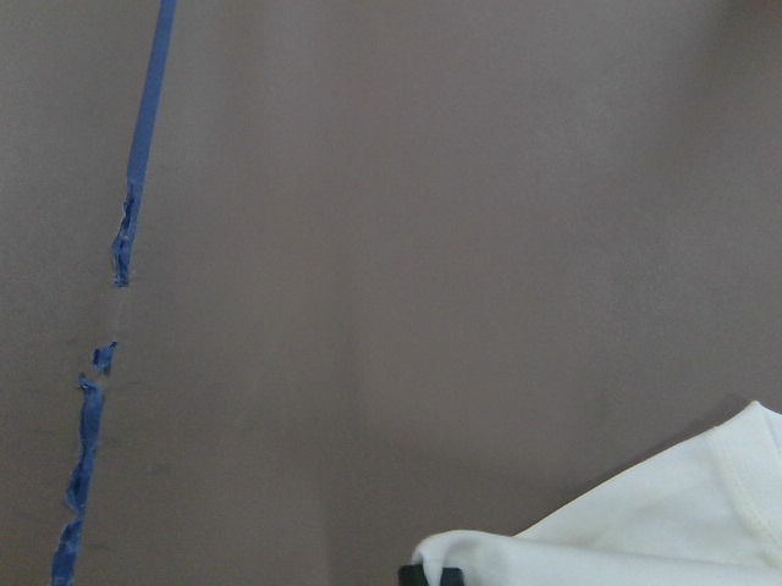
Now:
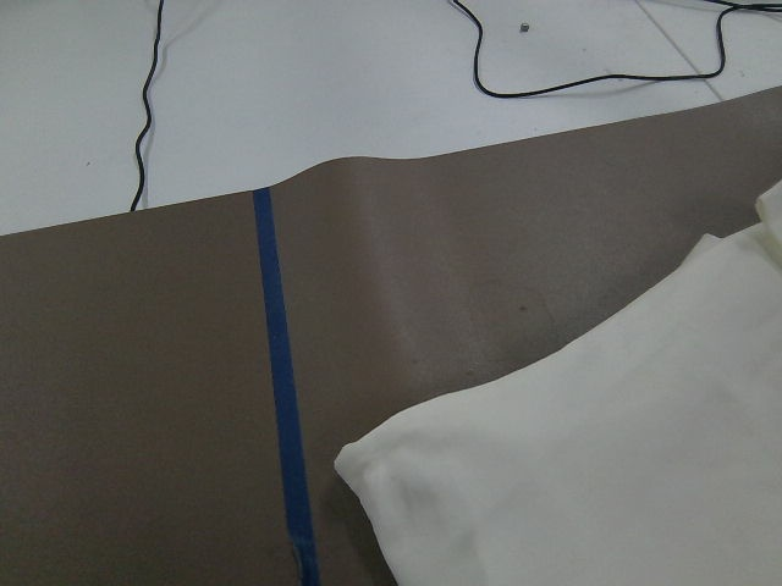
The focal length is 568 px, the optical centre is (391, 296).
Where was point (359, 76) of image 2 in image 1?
out of view
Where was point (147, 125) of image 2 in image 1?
out of view
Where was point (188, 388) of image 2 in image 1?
[81, 62]
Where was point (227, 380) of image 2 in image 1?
[113, 62]
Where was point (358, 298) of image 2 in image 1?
[239, 18]
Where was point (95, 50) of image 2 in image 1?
out of view
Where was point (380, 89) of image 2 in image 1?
out of view
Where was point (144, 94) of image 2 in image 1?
out of view
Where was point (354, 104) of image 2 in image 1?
out of view
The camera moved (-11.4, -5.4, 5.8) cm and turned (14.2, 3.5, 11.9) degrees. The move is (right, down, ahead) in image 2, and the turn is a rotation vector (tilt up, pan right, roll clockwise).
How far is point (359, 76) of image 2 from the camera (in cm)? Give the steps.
Match in image 1: out of view, so can't triangulate
Estimated depth ≈ 56.2 cm
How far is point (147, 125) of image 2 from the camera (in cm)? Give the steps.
Match in image 1: out of view, so can't triangulate
Estimated depth ≈ 53.2 cm
